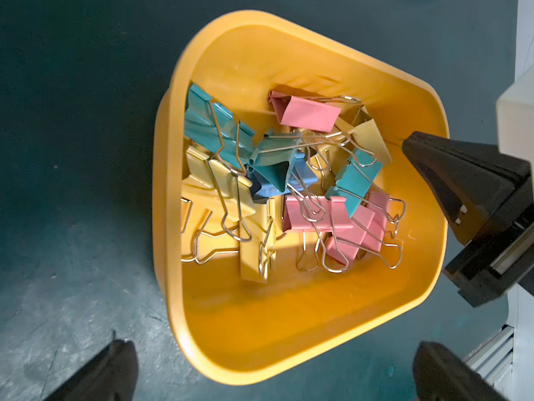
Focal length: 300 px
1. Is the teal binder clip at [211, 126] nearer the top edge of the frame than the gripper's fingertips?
yes
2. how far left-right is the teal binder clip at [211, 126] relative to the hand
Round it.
0.04 m to the left
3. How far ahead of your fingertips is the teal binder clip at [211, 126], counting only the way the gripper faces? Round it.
0.11 m
